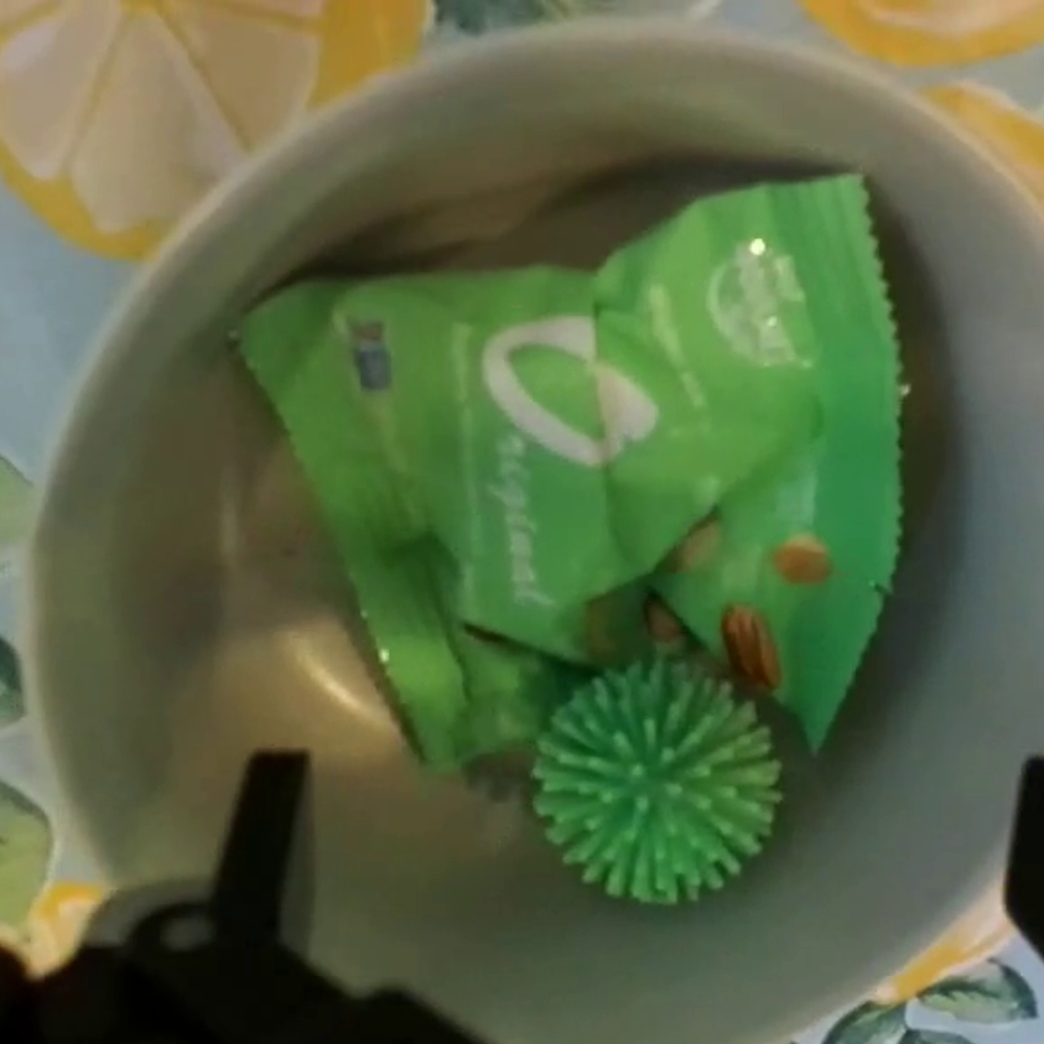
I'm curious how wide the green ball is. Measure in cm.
3.8cm
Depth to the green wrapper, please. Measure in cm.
18.3cm
